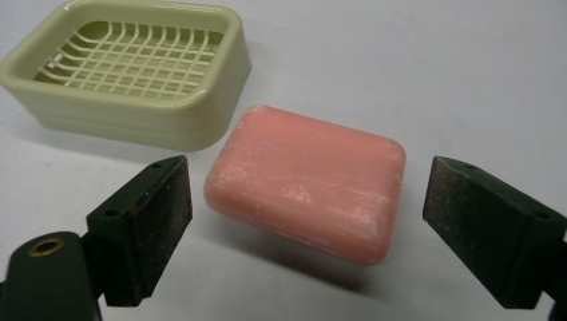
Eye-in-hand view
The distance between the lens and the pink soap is 11.5 cm.
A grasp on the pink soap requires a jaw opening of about 7.4 cm.
